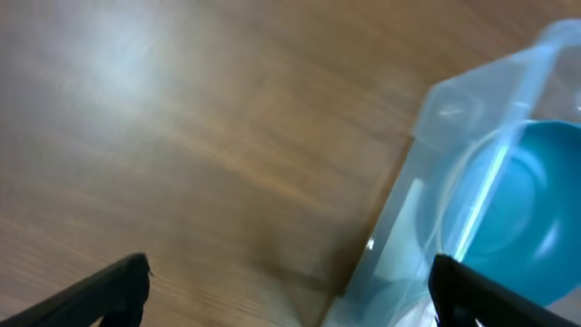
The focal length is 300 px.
1. How should the TCP move, along its own three axes, to reach the container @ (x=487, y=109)? Reply in plain English.
Estimate: 15.5 cm to the right, 1.0 cm up and 15.5 cm forward.
